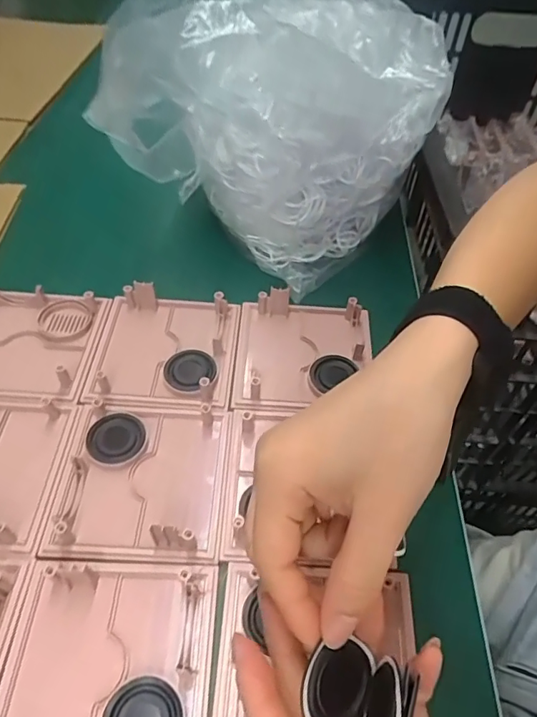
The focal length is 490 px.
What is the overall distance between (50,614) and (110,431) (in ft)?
0.37

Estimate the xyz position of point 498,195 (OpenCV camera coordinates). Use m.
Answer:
(0.138, -0.097, 0.299)

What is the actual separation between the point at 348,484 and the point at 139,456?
18.5 cm

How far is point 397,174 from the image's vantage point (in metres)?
0.44

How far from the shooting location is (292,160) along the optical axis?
40.0 cm

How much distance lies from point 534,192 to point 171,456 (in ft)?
0.92

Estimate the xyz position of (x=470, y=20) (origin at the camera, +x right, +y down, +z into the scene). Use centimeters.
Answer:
(32.6, -54.4, 81.6)

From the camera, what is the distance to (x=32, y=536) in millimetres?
296

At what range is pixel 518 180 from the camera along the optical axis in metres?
0.30

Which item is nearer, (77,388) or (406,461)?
(406,461)

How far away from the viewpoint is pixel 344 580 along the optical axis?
0.18m

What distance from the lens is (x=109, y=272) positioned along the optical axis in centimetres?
53.5

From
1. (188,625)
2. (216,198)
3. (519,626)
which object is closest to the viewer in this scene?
(188,625)

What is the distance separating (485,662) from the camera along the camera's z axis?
0.894 ft

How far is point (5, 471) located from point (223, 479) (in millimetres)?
143

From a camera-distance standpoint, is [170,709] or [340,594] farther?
[170,709]

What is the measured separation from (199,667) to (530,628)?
259mm

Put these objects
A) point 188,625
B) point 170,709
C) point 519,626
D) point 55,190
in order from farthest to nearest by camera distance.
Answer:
point 55,190 > point 519,626 > point 188,625 > point 170,709

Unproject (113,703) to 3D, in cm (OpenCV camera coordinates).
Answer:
(-7.8, 17.4, 24.1)

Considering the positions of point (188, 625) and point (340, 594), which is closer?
point (340, 594)

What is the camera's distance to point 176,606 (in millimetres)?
273

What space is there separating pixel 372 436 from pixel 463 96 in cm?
101.8

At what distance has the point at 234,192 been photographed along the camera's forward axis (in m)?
0.43
